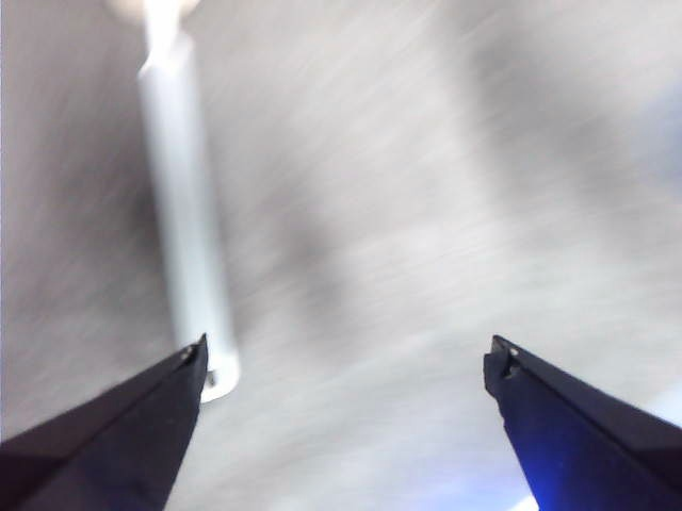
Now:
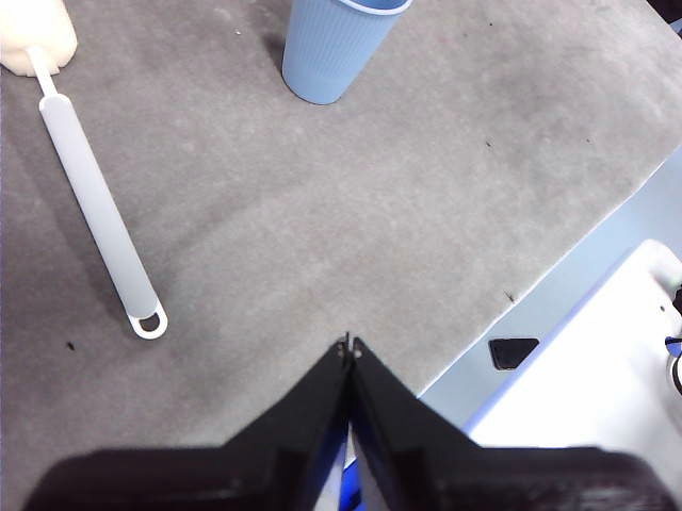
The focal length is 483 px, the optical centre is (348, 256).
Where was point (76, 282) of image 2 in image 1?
[142, 300]
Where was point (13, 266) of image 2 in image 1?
[72, 264]
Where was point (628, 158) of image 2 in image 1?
out of view
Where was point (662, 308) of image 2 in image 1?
out of view
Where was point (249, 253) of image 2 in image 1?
[353, 302]
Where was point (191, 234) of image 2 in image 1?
[290, 263]
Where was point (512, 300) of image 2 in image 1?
hidden
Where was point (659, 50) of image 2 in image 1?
out of view
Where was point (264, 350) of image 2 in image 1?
[344, 436]
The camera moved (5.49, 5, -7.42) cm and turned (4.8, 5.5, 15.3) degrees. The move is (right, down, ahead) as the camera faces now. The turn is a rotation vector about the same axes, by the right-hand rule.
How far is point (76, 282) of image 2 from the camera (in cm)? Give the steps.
Same point in image 1: (142, 300)
Lens distortion: small
Corrected for the turn = (142, 300) rotated by (-4.8, -5.5, -15.3) degrees = (107, 407)
Disparity in y = 407 - 282 = 125 px
Pixels from centre = 407 - 256 = 151 px
Depth = (focal length × move down - pixels from centre × move ahead) / disparity = (483 × 5 - 151 × (-7.42)) / 125 = (2415 - (-1120.42)) / 125 = 3535.42 / 125 = 28.3 cm
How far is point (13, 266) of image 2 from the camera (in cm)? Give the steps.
Same point in image 1: (72, 264)
Lens distortion: small
Corrected for the turn = (72, 264) rotated by (-4.8, -5.5, -15.3) degrees = (22, 391)
Disparity in y = 391 - 266 = 125 px
Pixels from centre = 391 - 256 = 135 px
Depth = (focal length × move down - pixels from centre × move ahead) / disparity = (483 × 5 - 135 × (-7.42)) / 125 = (2415 - (-1001.7)) / 125 = 3416.7 / 125 = 27.3 cm
